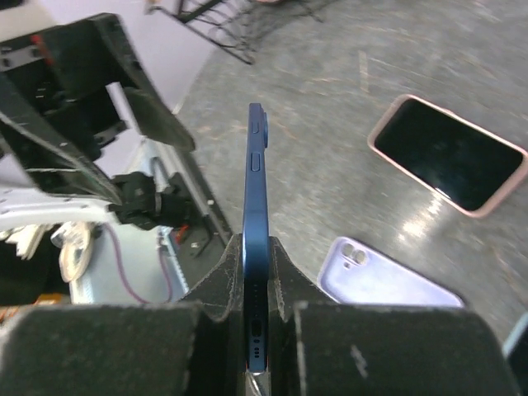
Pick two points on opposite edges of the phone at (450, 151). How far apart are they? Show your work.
Real span ≈ 15.8 cm
Edge pixels: (389, 109), (509, 192)
Span in pixels = √((509 - 389)² + (192 - 109)²) = 146 px
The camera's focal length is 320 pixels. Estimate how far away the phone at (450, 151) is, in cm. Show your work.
Depth = focal length · real span / span in pixels = 320 · 15.8 / 146 = 34.6 cm
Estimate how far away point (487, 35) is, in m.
0.34
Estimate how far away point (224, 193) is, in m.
0.58
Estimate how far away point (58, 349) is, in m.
0.03
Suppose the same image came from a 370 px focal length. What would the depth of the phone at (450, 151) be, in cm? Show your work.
Depth = focal length · real span / span in pixels = 370 · 15.8 / 146 = 40.0 cm
